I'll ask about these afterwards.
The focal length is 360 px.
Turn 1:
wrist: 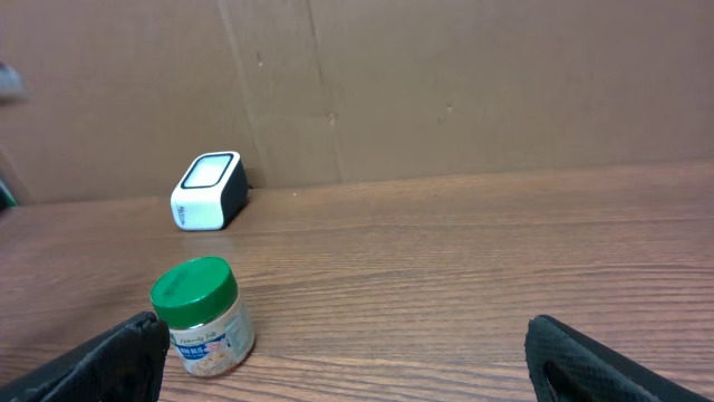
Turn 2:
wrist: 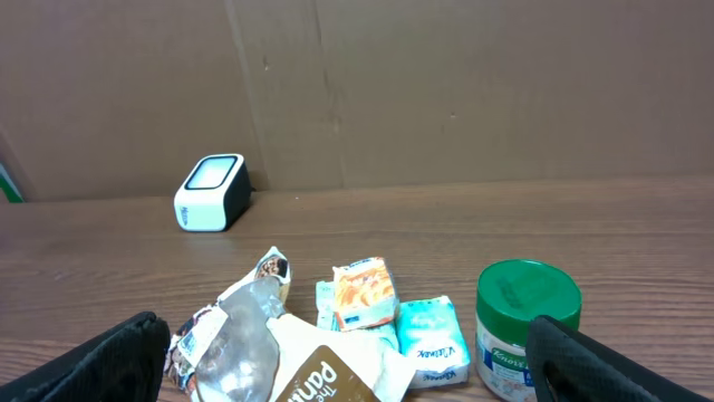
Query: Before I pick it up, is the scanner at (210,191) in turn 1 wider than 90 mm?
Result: yes
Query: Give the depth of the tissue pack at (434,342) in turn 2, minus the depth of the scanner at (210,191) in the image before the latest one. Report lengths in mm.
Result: -270
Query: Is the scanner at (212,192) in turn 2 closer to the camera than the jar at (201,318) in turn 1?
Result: no
